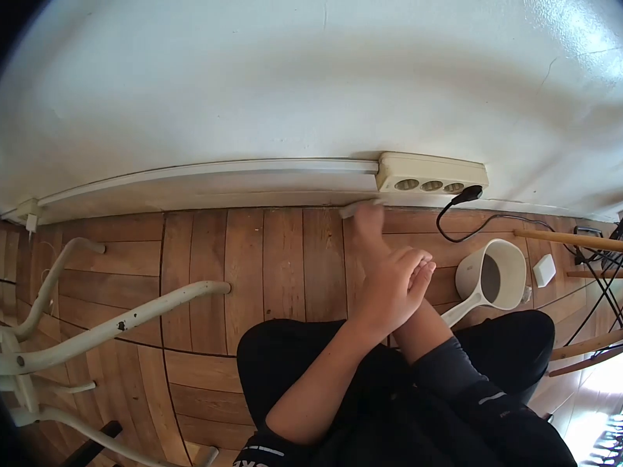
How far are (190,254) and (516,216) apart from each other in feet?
2.854

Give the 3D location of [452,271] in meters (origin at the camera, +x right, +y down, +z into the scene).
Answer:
(0.323, 0.088, 0.480)

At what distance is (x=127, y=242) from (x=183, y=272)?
0.197 metres

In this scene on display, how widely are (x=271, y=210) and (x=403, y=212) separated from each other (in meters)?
0.289

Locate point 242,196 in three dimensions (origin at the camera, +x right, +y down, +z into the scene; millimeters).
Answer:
(-138, -73, 461)

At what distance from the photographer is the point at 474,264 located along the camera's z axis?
40.9cm

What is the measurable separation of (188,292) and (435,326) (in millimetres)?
350

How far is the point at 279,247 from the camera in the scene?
1.597 ft

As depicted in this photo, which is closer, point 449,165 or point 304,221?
point 449,165

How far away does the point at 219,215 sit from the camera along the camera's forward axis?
492 mm

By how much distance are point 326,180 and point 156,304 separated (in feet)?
1.090

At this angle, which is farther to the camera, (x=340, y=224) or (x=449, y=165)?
(x=340, y=224)

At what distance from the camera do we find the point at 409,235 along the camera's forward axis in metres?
0.504

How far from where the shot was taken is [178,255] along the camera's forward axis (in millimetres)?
468

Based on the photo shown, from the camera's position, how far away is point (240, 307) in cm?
45.2

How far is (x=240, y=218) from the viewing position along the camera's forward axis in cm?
49.6

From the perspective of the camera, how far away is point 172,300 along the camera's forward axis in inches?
11.31

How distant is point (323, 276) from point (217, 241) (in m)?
0.234

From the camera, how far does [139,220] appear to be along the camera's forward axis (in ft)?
1.591

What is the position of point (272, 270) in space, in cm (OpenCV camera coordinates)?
(-7.9, 7.3, 47.5)
